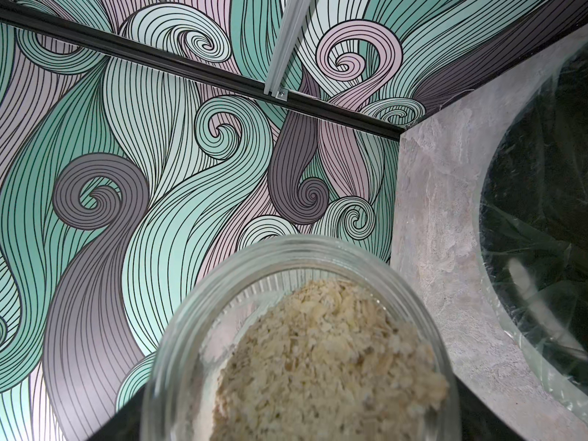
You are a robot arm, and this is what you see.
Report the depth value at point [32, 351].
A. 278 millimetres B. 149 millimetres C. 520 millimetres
C

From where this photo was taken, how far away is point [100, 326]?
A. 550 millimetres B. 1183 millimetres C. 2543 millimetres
A

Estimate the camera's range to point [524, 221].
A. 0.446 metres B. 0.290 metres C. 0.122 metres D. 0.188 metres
D

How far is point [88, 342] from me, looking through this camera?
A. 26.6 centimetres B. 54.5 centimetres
B

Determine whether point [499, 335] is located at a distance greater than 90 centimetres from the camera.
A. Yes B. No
B

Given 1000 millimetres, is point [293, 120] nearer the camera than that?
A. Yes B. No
A

